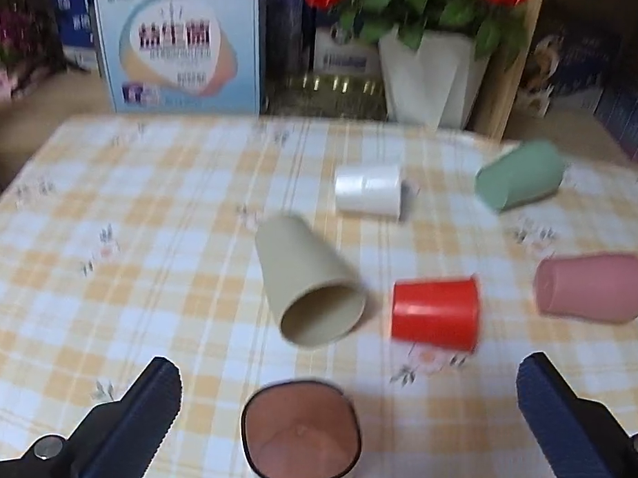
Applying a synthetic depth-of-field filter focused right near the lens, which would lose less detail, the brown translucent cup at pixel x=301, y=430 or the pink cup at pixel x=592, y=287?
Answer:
the brown translucent cup
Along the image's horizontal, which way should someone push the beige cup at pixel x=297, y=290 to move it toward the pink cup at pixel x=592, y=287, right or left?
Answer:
right
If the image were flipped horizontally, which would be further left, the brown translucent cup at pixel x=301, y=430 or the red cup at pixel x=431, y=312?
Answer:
the red cup
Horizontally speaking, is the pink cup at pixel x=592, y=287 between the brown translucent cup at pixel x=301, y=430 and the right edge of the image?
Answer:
yes
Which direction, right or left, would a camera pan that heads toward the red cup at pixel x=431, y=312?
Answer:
right
